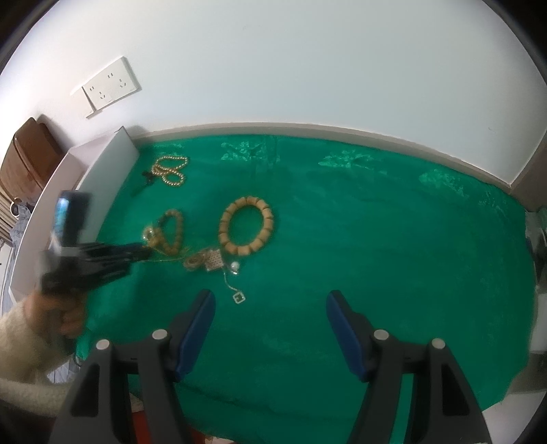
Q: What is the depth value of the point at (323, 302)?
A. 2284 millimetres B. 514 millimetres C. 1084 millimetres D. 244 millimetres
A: D
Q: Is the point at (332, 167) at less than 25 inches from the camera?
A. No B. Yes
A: B
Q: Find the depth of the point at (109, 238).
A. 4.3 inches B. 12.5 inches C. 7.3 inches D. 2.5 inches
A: B
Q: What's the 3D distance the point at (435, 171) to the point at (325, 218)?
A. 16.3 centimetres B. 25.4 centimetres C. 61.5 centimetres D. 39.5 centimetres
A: B
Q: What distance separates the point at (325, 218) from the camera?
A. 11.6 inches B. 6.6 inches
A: A
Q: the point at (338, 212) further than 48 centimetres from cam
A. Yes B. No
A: B
